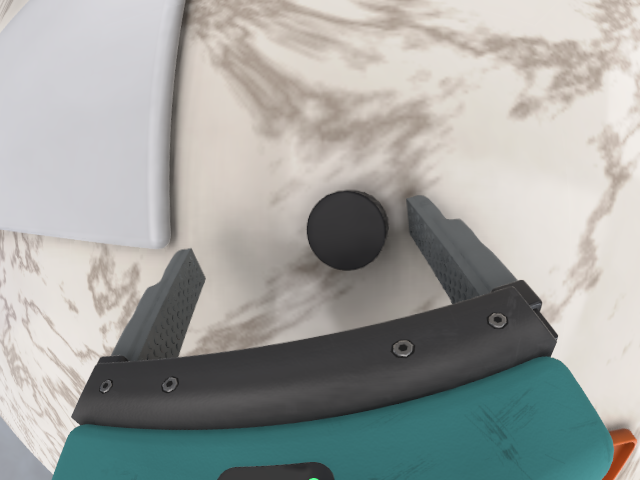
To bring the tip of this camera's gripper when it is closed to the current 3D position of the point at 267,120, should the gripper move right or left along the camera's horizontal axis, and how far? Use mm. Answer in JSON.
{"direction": "left", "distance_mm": 19}

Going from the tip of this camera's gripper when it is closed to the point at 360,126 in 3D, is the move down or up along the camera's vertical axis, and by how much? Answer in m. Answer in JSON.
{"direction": "up", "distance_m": 0.058}

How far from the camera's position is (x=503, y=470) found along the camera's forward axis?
3.1cm

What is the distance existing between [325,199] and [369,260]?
3.3 centimetres

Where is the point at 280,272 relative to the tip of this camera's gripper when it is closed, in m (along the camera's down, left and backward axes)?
(0.018, 0.012, -0.026)

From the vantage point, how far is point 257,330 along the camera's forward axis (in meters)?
0.188

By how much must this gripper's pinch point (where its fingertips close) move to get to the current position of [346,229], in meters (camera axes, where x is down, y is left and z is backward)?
(-0.005, -0.022, 0.013)

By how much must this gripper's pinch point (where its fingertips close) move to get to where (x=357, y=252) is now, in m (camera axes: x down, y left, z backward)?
(0.005, -0.026, 0.012)

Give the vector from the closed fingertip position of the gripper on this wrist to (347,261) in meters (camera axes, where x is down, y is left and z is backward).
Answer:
(0.009, -0.022, 0.010)

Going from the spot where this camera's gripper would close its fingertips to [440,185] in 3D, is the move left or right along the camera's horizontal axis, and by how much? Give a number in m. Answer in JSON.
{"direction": "right", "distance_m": 0.070}

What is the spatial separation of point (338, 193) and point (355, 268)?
0.034 meters

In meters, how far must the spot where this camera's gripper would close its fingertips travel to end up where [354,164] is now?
0.048

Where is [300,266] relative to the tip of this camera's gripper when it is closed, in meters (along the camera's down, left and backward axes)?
(0.014, 0.001, -0.022)

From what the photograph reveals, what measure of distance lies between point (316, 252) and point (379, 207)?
1.41 inches

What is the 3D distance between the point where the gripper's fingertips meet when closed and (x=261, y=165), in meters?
0.051

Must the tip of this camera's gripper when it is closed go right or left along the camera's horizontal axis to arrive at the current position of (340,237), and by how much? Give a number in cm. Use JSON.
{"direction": "right", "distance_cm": 1.9}

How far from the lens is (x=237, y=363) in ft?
0.206

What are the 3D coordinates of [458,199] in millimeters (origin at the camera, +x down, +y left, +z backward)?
(-20, -69, -147)

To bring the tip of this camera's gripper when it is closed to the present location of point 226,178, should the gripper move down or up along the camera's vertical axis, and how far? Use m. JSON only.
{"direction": "up", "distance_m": 0.036}

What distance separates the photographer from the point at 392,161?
15.3cm
